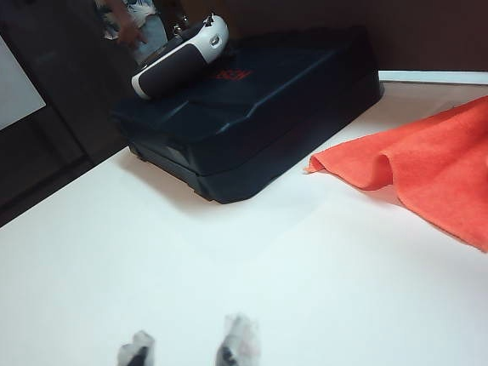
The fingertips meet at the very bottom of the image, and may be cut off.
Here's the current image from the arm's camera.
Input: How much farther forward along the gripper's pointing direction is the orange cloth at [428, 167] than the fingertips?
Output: It's 24.0 centimeters.
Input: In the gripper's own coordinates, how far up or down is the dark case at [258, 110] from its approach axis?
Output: In gripper coordinates, the vertical correction needed to align with the dark case at [258, 110] is 4.9 centimeters down.
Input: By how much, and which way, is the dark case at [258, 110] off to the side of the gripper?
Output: Should be 4.2 centimeters to the right.
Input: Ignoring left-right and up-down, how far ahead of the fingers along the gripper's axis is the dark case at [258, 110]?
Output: 33.9 centimeters from the fingertips.
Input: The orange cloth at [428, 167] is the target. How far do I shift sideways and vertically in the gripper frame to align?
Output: Go 18.1 centimeters to the right and 6.6 centimeters down.
